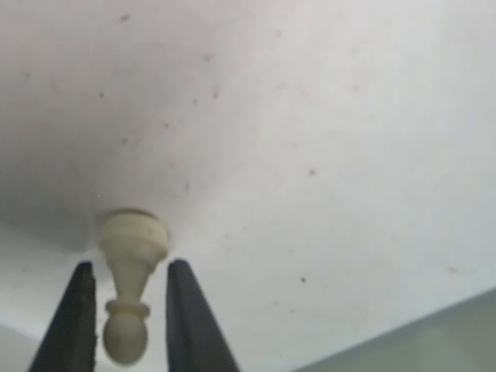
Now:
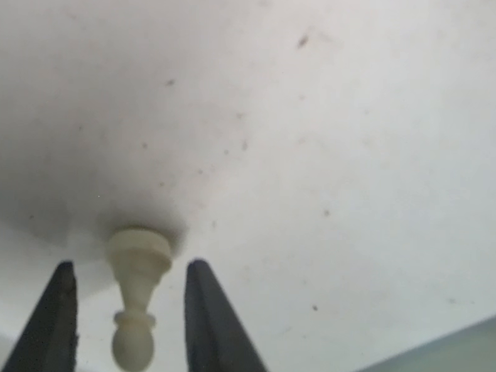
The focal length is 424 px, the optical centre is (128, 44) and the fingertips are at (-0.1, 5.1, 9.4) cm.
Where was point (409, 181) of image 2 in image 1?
[404, 134]
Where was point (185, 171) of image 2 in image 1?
[150, 125]
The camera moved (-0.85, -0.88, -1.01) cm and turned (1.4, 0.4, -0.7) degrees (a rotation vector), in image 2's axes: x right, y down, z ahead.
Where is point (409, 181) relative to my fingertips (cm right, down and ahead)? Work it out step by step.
Same point in image 1: (404, 134)
Lens distortion: small, but non-square pixels can throw off triangulation
Estimated depth ~ 8.9 cm
Right of the camera ~ 5.9 cm
Down from the camera ~ 2.7 cm
From the fingertips = (right, down, depth) - fingertips = (5.9, 2.7, 8.9) - (-0.1, 5.1, 9.4) = (6.0, -2.4, -0.5) cm
Between the fingers? no
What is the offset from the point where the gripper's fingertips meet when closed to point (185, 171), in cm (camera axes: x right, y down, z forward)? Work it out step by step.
Same point in image 1: (150, 125)
Lens distortion: small
With the camera's turn undone = (150, 125) rotated by (-1.4, -0.4, 0.7) degrees = (146, 136)
Parallax in x = 146 - 185 = -39 px
Pixels from centre = 146 - 128 = 18 px
Depth = (focal length * move right - pixels from centre * move ahead) / parallax = (424 * (-0.85) - 18 * (-1.01)) / (-39) = (-360.4 - (-18.18)) / (-39) = -342.22 / (-39) = 8.8 cm
Right of the camera ~ 1.2 cm
Down from the camera ~ 2.4 cm
From the fingertips = (right, down, depth) - fingertips = (1.2, 2.4, 8.8) - (-0.1, 5.1, 9.4) = (1.3, -2.7, -0.6) cm
Between the fingers? no
